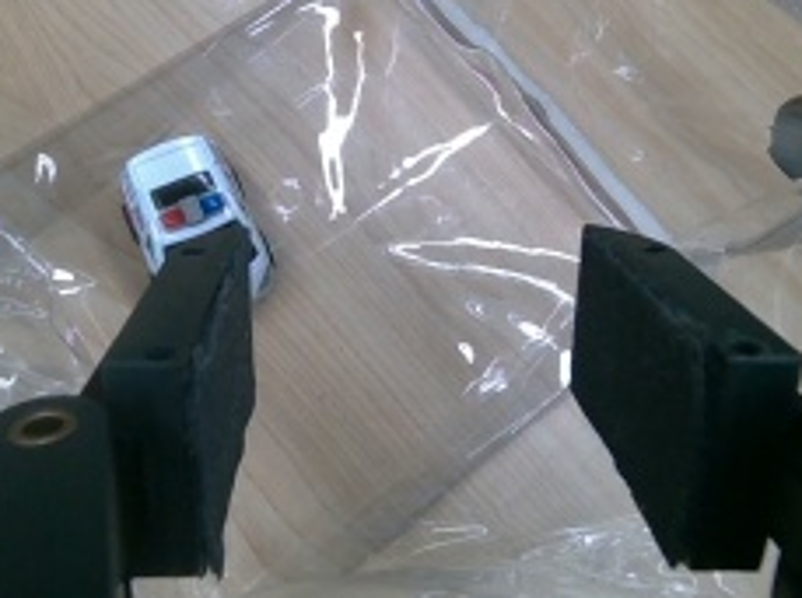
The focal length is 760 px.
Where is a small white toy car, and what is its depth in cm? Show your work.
Position in the image: (180, 183)
Opposite edges: (142, 249), (245, 203)
Size in the image = sqrt((245 - 142)^2 + (249 - 203)^2) = 113 px
Actual size: about 3.6 cm
Depth = focal length * actual size / size in the image = 760 * 3.6 / 113 = 24.2 cm
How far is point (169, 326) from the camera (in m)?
0.079
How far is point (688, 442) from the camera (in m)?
0.073
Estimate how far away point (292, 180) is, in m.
0.295
